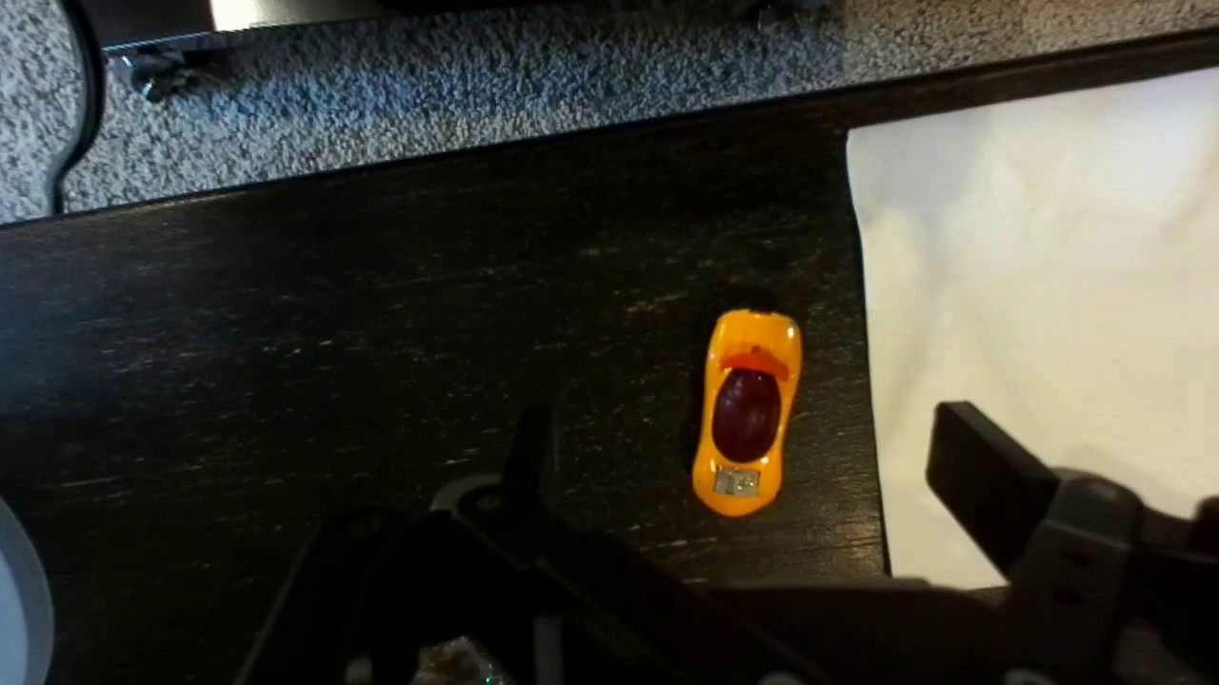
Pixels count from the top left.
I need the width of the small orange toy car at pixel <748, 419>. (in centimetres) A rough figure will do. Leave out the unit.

3

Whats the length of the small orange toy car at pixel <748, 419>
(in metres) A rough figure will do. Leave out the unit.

0.07

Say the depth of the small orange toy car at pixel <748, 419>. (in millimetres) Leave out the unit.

227

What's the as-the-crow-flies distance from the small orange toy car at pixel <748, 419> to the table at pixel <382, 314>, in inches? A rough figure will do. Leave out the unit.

5

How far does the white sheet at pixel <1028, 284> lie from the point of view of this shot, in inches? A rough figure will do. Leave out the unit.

9

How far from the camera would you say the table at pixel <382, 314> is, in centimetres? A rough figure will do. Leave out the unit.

25

